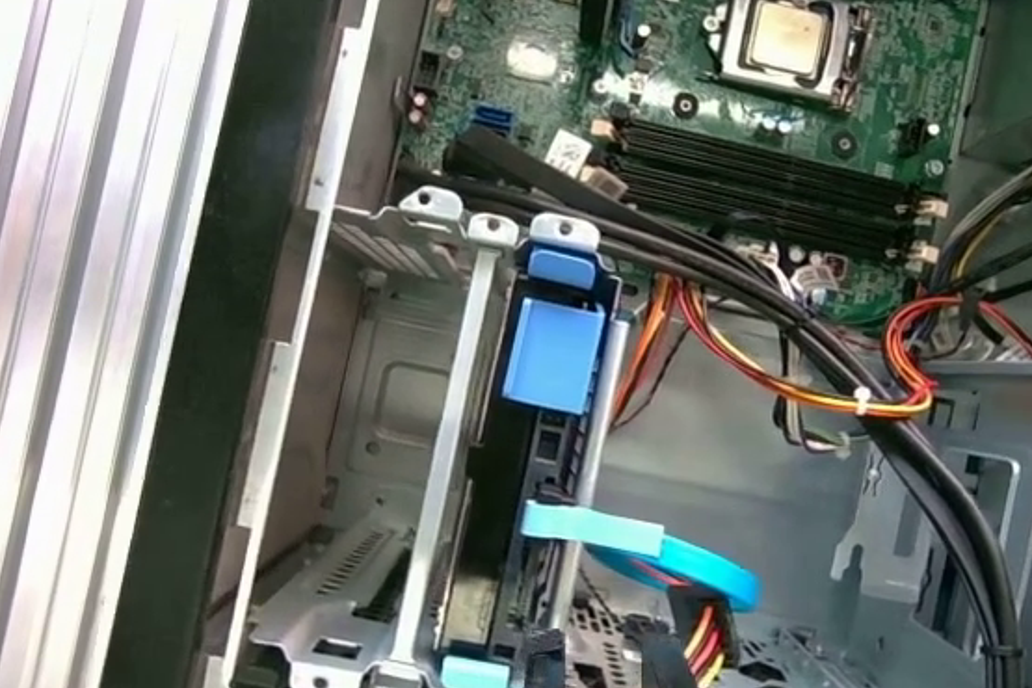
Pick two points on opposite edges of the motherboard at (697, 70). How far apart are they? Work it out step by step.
Physical size ≈ 25.0 cm
Edges: (428, 14), (960, 125)
Apparent size = √((960 − 428)² + (125 − 14)²) = 543 px
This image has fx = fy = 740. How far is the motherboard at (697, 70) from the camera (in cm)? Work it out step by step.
Depth = focal length × physical size ÷ apparent size = 740 × 25.0 ÷ 543 = 34.1 cm
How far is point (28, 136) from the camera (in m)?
0.333
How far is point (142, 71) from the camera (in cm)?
33.6
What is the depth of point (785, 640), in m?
0.345
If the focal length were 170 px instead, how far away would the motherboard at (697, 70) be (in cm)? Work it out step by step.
Depth = focal length × physical size ÷ apparent size = 170 × 25.0 ÷ 543 = 7.8 cm
